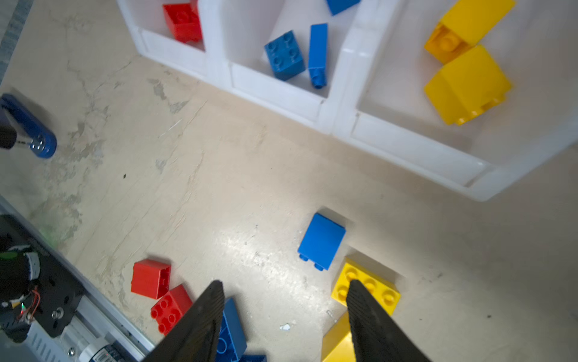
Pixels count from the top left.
Rotate the picture so its right edge becomes the top. Is the yellow brick at pixel [382, 289] now above or below the yellow lego at pixel [470, 84]?

below

Cutting the print down the middle and keeping only the left piece, would you still have most of the yellow brick at pixel [382, 289]?

no

If you slide a card upward over the picture from the bottom, which of the blue lego at pixel [324, 235] or the yellow lego at pixel [470, 84] disappears later?

the yellow lego

Is the claim 'the yellow lego at pixel [470, 84] is not on the left side of the photo' correct?

yes

